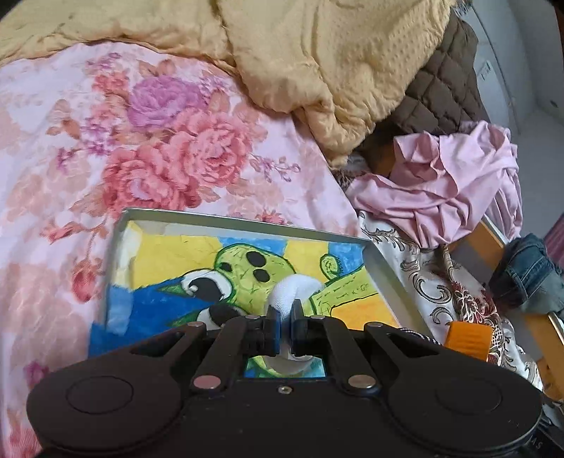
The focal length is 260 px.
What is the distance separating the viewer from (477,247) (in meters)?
0.457

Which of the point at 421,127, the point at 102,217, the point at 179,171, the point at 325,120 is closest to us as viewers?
the point at 102,217

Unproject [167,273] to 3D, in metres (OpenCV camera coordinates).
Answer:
(-0.116, 0.029, 0.241)

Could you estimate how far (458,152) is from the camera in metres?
0.483

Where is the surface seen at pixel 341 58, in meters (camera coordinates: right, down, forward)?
(0.142, -0.477, 0.546)

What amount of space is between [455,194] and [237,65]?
49.0 cm

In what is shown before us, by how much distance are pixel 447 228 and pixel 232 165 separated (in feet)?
1.358

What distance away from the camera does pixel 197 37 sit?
35.7cm

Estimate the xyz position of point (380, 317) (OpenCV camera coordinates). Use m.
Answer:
(0.128, 0.100, 0.329)

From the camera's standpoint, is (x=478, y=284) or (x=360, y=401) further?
(x=478, y=284)

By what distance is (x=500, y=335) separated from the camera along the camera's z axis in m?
0.304

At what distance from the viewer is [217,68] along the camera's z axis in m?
0.413

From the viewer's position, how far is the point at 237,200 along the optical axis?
360mm

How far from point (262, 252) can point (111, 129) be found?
0.876 ft

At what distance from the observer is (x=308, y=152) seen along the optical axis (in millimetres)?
485

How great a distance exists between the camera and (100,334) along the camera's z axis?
0.138m

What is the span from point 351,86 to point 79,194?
1.837 ft

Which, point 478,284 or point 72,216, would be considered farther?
point 478,284

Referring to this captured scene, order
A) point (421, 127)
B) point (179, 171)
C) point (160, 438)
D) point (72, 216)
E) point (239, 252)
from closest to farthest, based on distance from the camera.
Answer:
point (160, 438)
point (72, 216)
point (239, 252)
point (179, 171)
point (421, 127)

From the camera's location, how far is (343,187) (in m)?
0.566

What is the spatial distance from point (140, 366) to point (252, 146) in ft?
1.353

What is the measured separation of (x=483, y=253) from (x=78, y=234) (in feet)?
2.186
